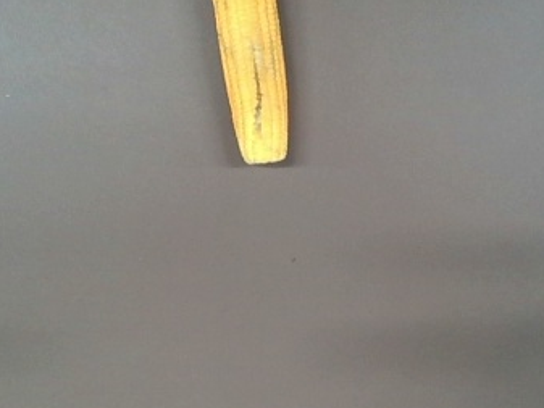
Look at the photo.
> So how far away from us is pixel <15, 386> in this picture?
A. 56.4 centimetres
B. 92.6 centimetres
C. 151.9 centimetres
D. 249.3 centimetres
A.
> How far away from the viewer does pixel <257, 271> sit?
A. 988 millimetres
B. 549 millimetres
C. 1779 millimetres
B.
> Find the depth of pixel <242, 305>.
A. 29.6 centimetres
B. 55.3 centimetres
B.
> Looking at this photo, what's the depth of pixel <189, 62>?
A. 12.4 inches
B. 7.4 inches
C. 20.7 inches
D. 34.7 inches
C.
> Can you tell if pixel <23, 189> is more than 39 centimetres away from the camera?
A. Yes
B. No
A.
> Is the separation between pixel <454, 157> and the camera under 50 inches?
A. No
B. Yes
B.
